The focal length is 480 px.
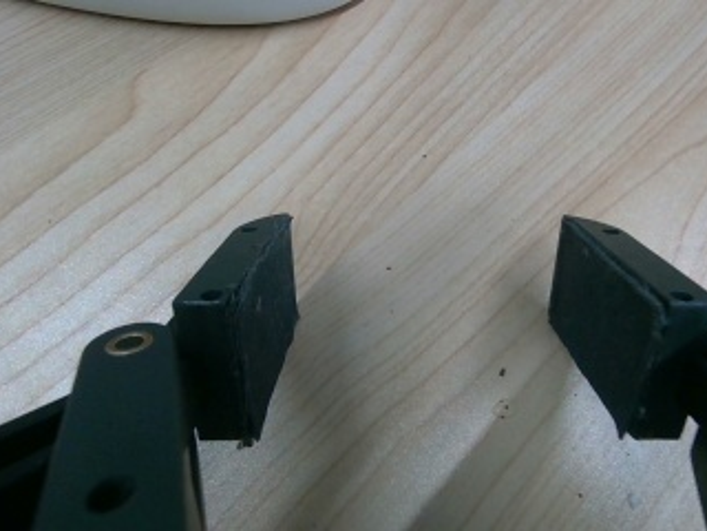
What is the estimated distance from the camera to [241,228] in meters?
0.089

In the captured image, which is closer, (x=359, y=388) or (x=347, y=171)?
(x=359, y=388)

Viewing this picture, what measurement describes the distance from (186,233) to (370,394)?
0.192 ft

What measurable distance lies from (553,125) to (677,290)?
7.9 cm

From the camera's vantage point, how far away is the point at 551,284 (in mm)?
107

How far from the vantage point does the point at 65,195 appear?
12.4 centimetres

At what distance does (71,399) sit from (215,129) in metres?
0.089

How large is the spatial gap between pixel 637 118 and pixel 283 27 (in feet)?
0.350

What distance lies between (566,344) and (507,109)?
6.9cm

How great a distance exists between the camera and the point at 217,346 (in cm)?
6.9

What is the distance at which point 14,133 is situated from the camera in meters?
0.134

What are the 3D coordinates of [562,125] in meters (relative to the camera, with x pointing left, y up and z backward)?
(-0.057, 0.038, -0.126)

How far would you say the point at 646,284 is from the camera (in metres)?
0.064

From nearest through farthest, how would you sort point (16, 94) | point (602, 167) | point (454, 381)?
point (454, 381), point (602, 167), point (16, 94)

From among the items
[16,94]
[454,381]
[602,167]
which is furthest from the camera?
[16,94]

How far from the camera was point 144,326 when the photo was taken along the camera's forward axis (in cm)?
7.2

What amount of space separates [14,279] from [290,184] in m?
0.066

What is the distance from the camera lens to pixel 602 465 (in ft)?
0.294

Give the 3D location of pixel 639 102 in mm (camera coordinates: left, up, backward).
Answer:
(-81, 46, -129)

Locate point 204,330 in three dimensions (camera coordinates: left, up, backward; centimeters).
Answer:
(2.1, -0.9, -6.8)

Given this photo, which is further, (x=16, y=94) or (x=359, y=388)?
(x=16, y=94)

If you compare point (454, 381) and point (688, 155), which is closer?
point (454, 381)

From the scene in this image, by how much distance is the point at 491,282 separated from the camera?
108 millimetres
